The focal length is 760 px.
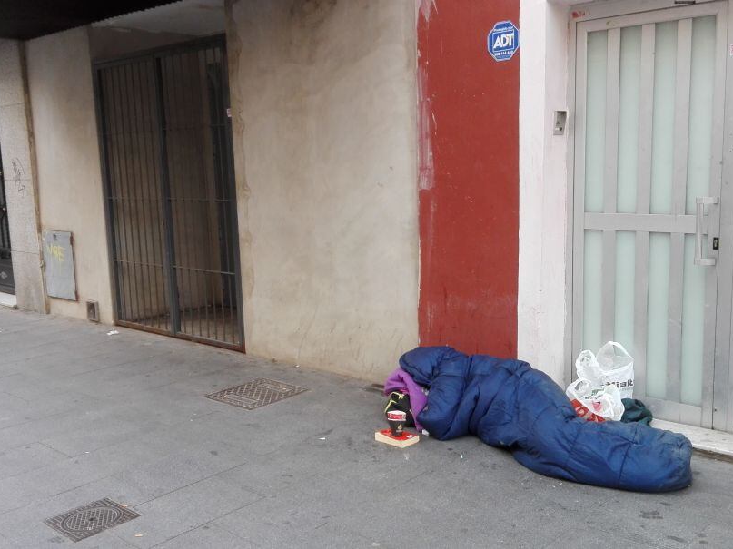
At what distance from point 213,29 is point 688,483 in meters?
7.02

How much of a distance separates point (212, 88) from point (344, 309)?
392 centimetres

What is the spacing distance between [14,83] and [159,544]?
7331mm

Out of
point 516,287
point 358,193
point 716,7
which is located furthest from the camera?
point 358,193

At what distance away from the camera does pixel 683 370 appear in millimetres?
4469

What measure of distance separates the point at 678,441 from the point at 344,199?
120 inches

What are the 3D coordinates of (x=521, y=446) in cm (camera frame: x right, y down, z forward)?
(88, 97, 427)

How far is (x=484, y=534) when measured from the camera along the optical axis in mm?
3465

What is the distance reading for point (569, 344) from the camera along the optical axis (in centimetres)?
490

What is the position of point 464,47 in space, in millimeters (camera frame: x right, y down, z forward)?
(639, -1478, 4932)

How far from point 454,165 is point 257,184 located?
216 centimetres

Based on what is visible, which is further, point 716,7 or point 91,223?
point 91,223

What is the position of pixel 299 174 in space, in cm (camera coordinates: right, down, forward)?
(-55, -82, 625)

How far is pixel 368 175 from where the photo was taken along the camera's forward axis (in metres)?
5.69

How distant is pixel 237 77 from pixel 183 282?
8.95 feet

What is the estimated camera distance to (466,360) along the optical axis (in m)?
4.85

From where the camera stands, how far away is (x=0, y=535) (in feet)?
12.0

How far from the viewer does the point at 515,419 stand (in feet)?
14.3

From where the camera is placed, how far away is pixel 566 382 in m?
4.89

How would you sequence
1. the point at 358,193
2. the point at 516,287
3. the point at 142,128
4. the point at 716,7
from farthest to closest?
the point at 142,128
the point at 358,193
the point at 516,287
the point at 716,7

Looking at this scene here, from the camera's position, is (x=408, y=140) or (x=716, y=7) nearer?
(x=716, y=7)

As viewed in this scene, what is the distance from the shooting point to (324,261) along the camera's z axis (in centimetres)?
615

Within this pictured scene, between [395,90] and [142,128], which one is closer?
[395,90]
